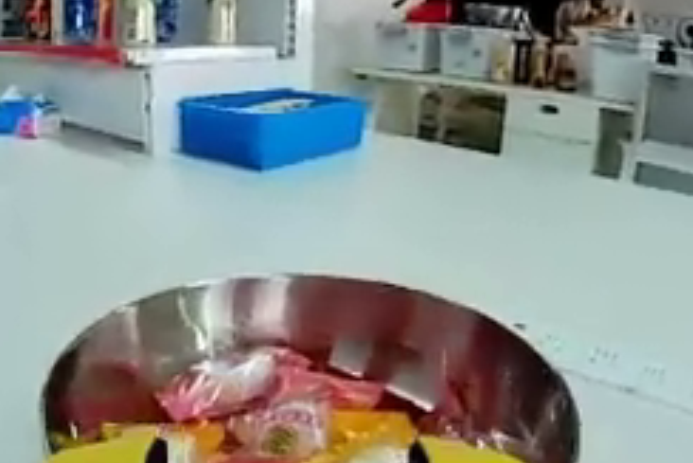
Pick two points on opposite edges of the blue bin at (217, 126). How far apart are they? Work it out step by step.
True size: about 31.4 cm
Edges: (180, 129), (362, 129)
Size in pixels = 362 - 180 = 182 px
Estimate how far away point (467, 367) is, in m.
0.26
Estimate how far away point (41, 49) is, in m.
1.09
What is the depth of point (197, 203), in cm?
72.8
